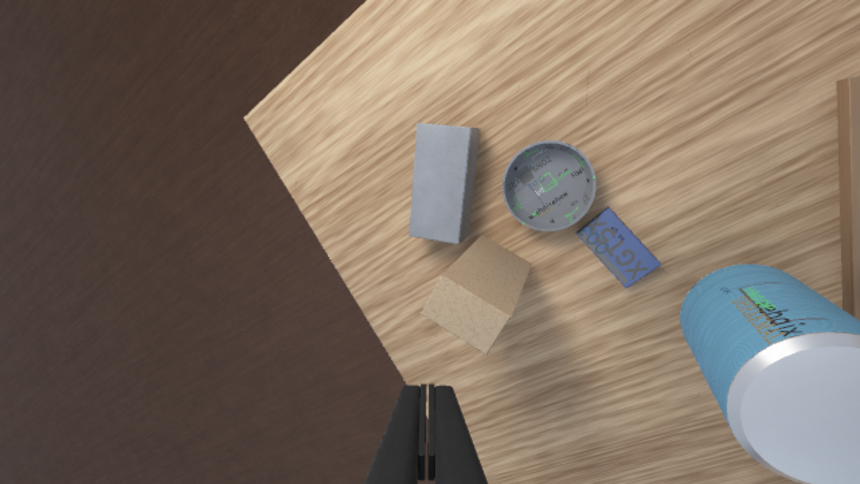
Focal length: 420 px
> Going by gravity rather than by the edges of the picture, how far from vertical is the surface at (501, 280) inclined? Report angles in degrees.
0
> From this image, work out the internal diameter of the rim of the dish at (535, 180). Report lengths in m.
0.057
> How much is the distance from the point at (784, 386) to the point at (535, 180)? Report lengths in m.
0.175
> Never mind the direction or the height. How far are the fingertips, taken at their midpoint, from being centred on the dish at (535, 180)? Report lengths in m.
0.055
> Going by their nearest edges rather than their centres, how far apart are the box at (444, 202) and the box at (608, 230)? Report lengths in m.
0.077
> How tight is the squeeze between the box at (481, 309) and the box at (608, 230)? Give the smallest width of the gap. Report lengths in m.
0.039
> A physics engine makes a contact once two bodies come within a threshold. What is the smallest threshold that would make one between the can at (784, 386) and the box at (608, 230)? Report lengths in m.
0.024
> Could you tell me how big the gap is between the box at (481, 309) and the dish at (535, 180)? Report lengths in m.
0.026
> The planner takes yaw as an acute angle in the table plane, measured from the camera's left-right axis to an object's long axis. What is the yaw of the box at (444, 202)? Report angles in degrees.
85
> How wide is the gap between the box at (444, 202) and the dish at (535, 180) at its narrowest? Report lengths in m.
0.023
